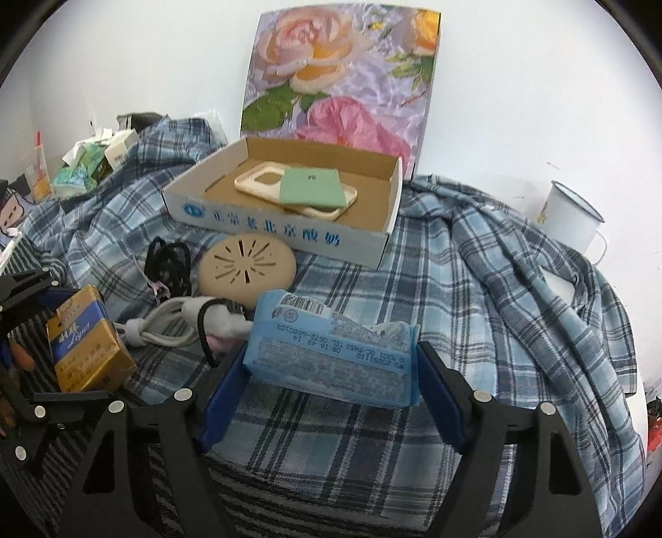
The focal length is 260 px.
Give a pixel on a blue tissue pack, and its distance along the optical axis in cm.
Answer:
(331, 356), 9.4 cm

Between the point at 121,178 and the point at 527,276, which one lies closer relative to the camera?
the point at 527,276

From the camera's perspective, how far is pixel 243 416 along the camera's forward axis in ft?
0.403

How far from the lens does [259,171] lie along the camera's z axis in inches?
12.83

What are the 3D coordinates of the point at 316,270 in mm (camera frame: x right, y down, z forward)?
(-11, -5, 211)

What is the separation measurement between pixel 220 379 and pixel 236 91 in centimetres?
51.9

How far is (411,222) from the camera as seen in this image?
28.0 cm

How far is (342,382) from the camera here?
9.1cm

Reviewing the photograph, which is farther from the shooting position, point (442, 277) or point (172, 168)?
point (172, 168)

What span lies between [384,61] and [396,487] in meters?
0.435

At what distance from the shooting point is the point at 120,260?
181 millimetres

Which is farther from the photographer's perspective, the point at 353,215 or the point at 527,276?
the point at 353,215

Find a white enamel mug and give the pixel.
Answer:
(571, 219)

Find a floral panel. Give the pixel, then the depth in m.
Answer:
(339,75), 0.280 m

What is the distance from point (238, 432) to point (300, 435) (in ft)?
0.115

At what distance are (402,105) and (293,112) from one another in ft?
0.534

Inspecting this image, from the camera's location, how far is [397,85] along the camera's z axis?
0.264 m

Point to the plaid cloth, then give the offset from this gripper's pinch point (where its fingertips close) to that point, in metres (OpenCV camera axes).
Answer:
(476, 290), offset (0.124, -0.025, 0.063)

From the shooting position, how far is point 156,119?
16.25 inches

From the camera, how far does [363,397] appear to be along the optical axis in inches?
3.58

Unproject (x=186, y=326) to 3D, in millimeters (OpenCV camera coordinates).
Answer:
(-102, 35, 158)
